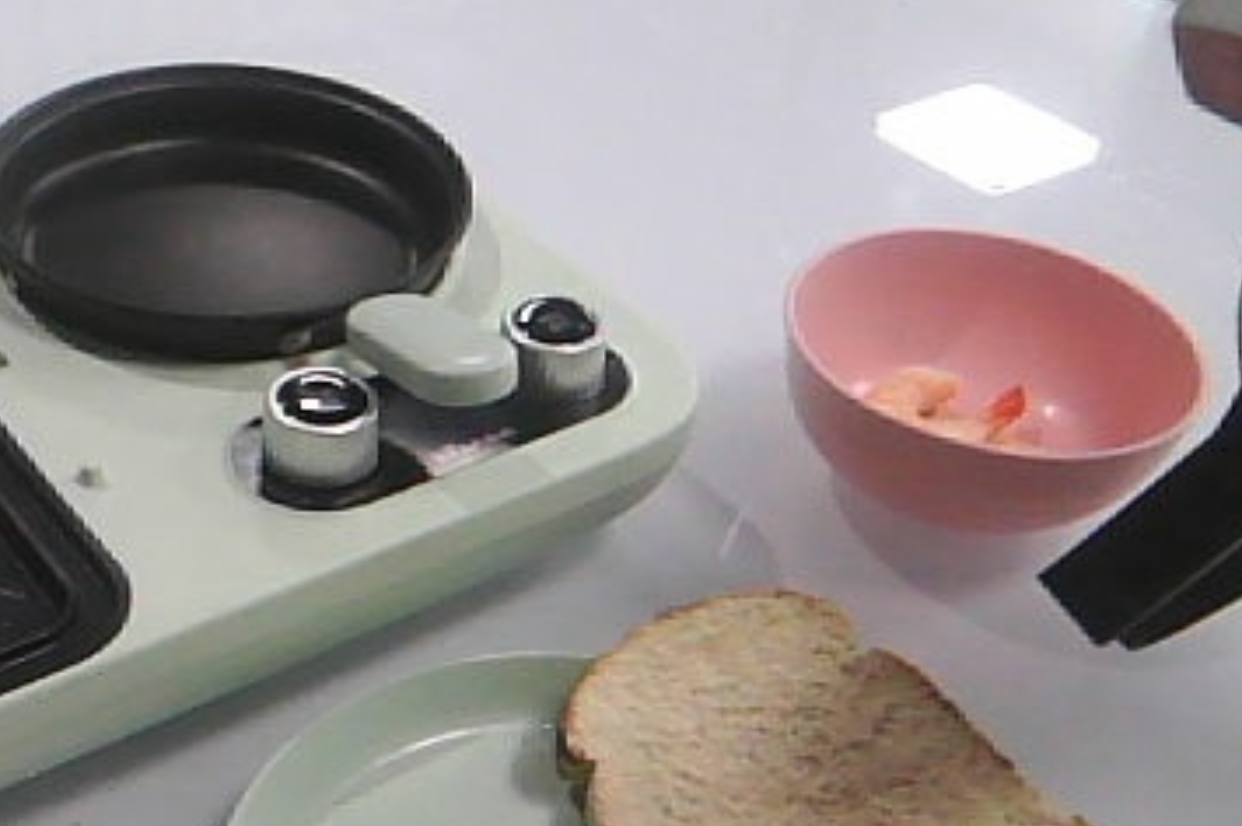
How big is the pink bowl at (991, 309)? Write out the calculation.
Physical size: about 13.4 cm
Opposite edges: (792, 381), (1201, 381)
Apparent size = 1201 - 792 = 409 px
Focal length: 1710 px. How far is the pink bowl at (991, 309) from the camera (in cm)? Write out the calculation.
Depth = focal length * physical size / apparent size = 1710 * 13.4 / 409 = 56.0 cm
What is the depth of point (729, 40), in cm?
86.9
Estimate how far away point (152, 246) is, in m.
0.58
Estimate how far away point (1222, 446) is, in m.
0.38
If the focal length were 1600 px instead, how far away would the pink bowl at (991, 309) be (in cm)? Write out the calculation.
Depth = focal length * physical size / apparent size = 1600 * 13.4 / 409 = 52.4 cm
